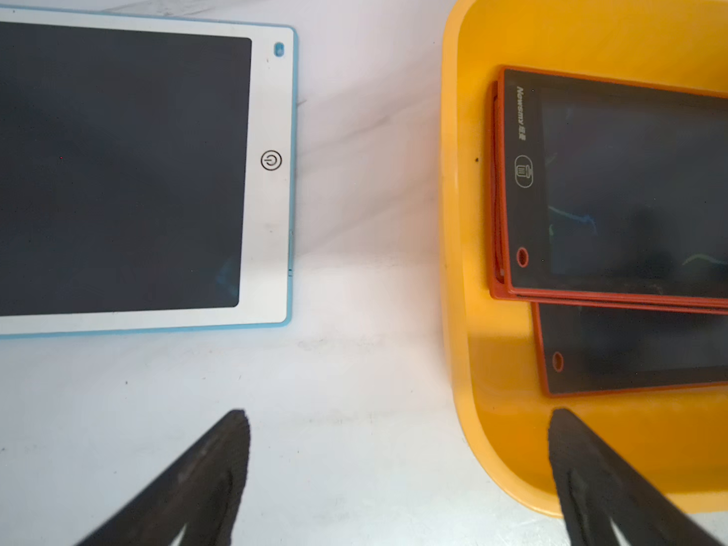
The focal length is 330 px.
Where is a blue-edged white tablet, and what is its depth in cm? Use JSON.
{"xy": [113, 128], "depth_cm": 20.2}
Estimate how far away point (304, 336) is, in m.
0.200
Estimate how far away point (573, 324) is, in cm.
21.0
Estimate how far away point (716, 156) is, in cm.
23.2
